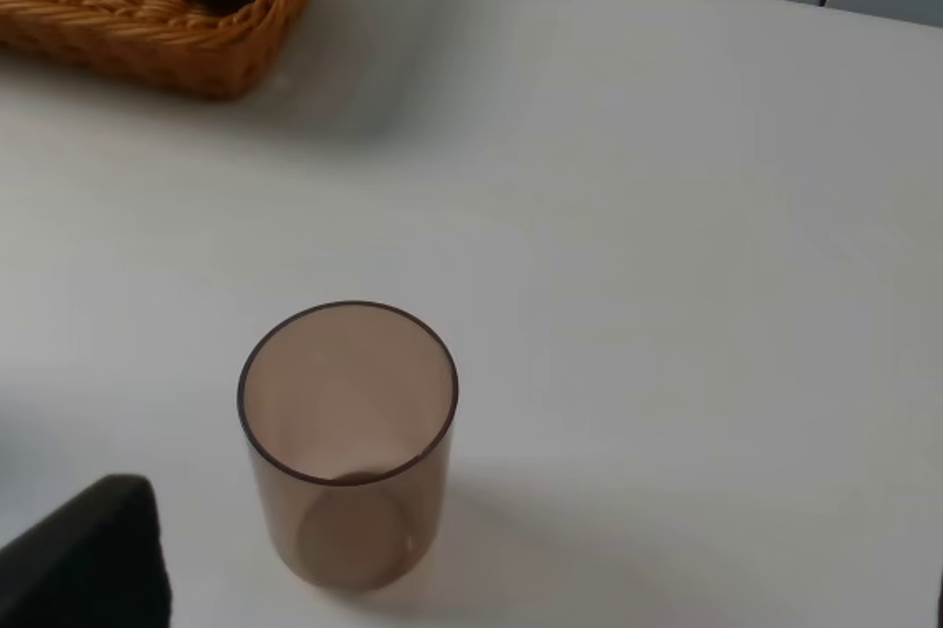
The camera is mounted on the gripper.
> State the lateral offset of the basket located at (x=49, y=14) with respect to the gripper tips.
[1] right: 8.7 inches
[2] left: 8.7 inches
2
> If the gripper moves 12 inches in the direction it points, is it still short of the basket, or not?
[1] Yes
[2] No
1
